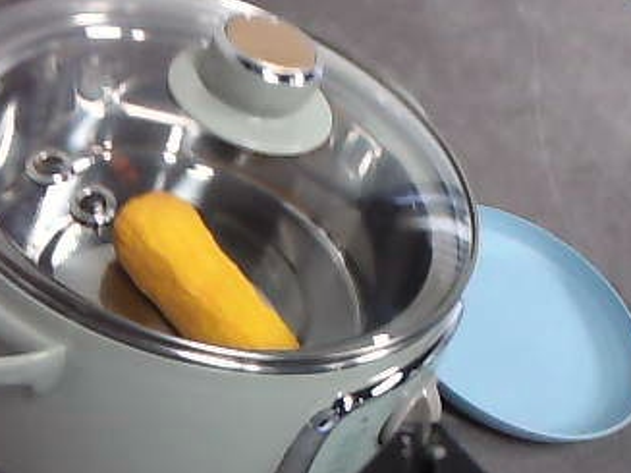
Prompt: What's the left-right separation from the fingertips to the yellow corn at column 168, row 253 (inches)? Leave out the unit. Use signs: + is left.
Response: 4.5

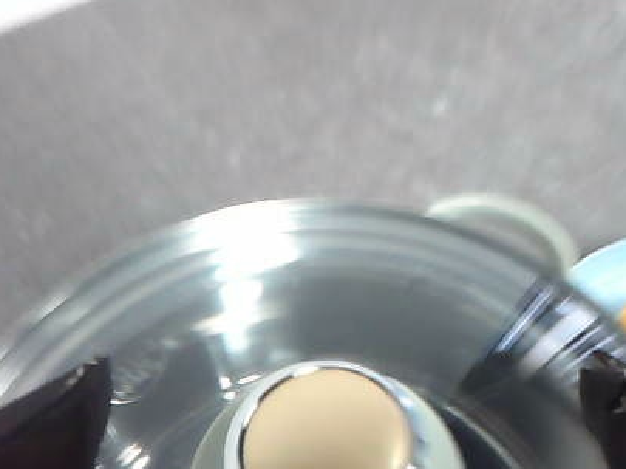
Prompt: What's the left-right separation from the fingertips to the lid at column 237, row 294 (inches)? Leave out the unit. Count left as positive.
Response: 1.7

